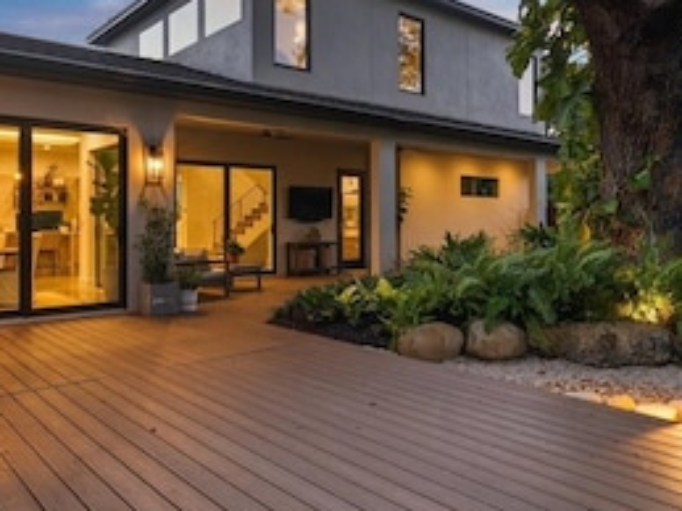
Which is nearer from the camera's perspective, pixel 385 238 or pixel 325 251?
pixel 385 238

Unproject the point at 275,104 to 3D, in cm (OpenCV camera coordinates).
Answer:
(-90, -207, 909)

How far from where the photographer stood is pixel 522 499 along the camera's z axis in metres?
2.83

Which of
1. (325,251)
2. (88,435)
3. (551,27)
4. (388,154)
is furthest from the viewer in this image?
(325,251)

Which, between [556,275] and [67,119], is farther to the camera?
[67,119]

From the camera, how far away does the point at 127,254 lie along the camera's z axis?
8.27 m

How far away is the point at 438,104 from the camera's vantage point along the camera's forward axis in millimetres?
14306

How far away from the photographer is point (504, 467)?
321cm

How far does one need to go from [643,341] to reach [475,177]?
419 inches

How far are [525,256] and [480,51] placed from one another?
10.1 meters

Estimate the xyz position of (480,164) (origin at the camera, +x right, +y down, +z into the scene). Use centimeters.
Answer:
(330, -214, 1575)

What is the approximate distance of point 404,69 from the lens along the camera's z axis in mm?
13600

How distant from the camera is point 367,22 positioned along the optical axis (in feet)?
41.4

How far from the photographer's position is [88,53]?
9.49 meters

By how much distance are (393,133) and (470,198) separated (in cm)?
492

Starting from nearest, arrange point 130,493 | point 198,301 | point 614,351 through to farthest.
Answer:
point 130,493
point 614,351
point 198,301

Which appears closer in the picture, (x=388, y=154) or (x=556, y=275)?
(x=556, y=275)

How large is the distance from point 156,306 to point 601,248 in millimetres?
5104

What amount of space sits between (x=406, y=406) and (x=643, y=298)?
105 inches

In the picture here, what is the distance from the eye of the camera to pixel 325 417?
158 inches

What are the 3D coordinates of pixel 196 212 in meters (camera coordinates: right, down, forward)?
(-2.63, -0.79, 12.08)

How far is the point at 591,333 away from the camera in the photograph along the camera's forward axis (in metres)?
5.44

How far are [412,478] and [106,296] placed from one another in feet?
20.0
